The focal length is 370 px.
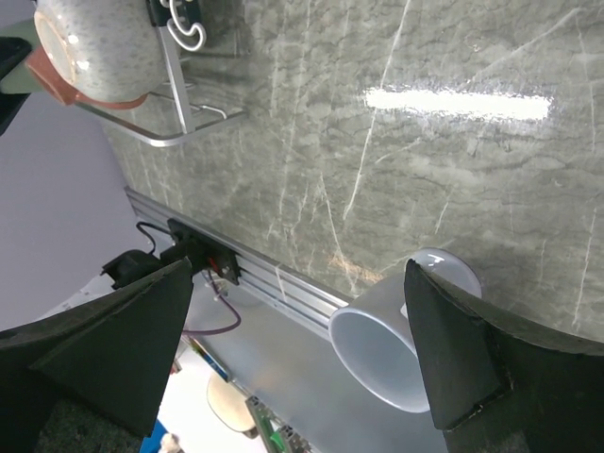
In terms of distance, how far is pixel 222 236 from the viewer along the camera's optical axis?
0.571 metres

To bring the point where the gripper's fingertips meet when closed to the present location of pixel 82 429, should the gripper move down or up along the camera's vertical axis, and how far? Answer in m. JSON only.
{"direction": "down", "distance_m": 0.026}

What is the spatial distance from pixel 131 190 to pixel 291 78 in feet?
1.969

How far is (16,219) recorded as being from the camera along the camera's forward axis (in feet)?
2.218

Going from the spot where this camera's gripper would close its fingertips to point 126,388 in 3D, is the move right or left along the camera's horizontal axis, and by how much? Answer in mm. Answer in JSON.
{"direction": "left", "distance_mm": 43}

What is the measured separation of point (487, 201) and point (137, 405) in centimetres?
22.7

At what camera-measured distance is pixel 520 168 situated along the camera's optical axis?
0.716 ft

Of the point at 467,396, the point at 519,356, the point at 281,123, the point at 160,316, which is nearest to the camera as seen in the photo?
the point at 519,356

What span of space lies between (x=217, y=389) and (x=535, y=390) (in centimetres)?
149.1

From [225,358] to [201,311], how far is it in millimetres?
145

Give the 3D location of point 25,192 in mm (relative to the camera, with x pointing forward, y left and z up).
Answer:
(674, 522, 60)

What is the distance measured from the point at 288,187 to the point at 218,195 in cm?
16.3

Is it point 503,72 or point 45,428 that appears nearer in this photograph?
point 45,428

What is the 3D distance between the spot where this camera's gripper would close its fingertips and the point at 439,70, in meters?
0.158

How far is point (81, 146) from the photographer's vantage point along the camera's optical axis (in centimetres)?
71.9

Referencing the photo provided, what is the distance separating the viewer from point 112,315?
0.298 feet

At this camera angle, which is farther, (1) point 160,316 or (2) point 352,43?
(2) point 352,43

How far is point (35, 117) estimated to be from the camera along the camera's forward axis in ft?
2.142

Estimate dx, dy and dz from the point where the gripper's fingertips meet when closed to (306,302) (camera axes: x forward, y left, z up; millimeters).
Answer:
(336, -2, -83)

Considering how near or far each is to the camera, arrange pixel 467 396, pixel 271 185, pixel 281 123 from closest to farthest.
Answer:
pixel 467 396 < pixel 281 123 < pixel 271 185

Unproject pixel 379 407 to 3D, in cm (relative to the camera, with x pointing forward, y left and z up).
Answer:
(48.6, -9.4, -24.1)

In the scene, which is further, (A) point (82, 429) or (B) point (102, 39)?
(B) point (102, 39)

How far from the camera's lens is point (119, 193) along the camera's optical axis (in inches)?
31.45

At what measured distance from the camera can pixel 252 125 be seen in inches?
14.96

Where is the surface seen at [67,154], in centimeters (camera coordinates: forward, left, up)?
(70.6, 46.5, 13.5)

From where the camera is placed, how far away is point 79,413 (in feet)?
0.258

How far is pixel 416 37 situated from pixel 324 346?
406mm
